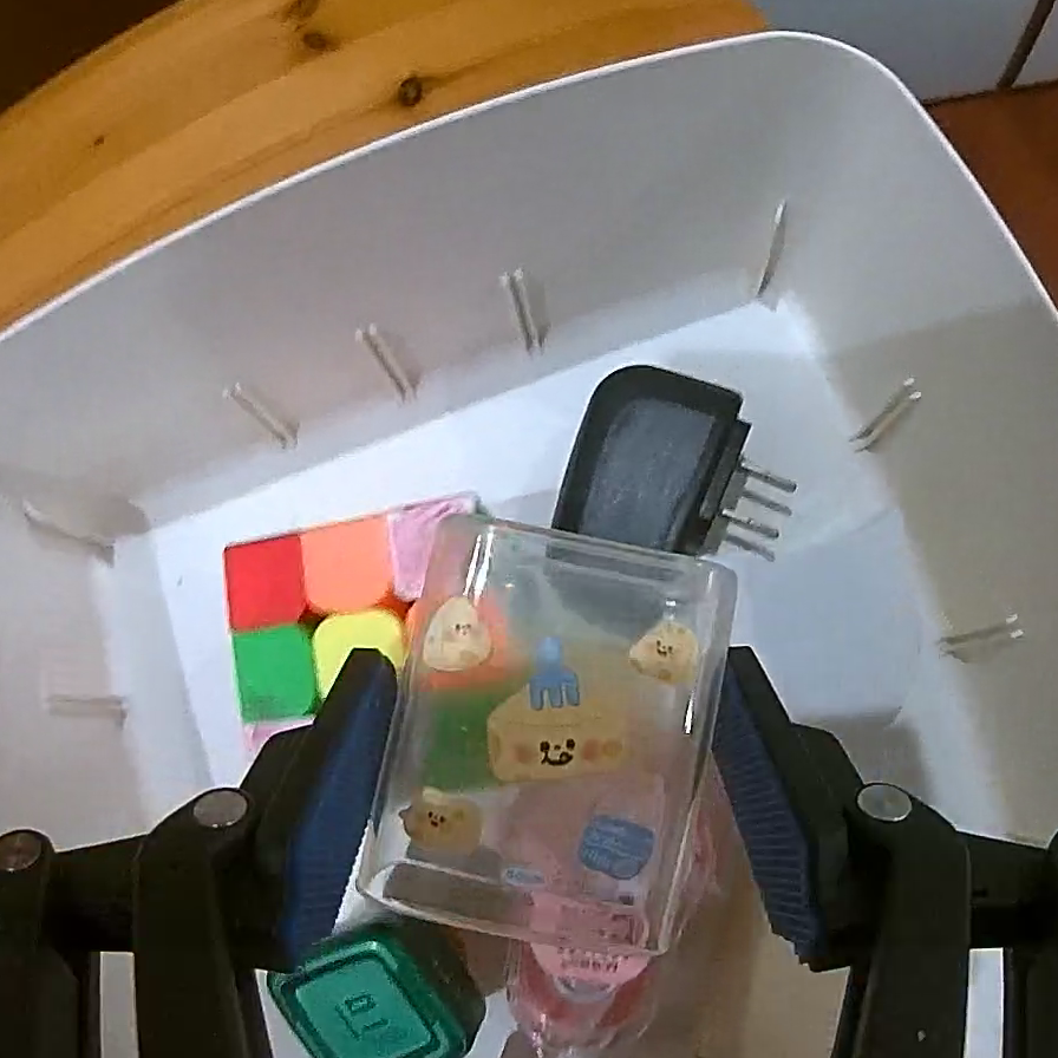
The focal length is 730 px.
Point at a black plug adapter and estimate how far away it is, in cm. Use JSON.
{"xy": [648, 469], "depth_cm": 16.0}
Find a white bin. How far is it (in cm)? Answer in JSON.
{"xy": [993, 306], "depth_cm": 11.2}
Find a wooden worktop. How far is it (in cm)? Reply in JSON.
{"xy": [214, 57], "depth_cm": 25.9}
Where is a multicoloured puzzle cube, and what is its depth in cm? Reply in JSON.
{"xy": [306, 622], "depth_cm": 12.9}
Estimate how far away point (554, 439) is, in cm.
19.0
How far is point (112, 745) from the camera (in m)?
0.166
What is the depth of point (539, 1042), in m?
0.119
